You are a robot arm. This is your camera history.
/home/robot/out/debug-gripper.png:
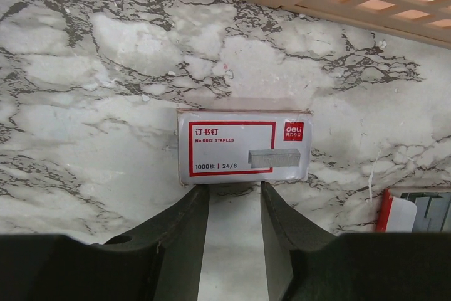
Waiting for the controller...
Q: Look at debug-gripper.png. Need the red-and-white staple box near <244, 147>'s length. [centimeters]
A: 6.7
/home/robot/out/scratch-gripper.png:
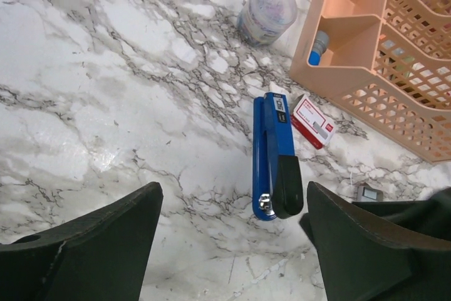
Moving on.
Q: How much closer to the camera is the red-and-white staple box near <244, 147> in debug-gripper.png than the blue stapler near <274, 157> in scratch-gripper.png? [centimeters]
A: 16.1
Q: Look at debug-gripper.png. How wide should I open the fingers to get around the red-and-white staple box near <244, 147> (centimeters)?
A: 3.6
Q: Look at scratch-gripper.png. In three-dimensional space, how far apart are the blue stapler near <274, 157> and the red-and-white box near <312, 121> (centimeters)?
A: 10.0
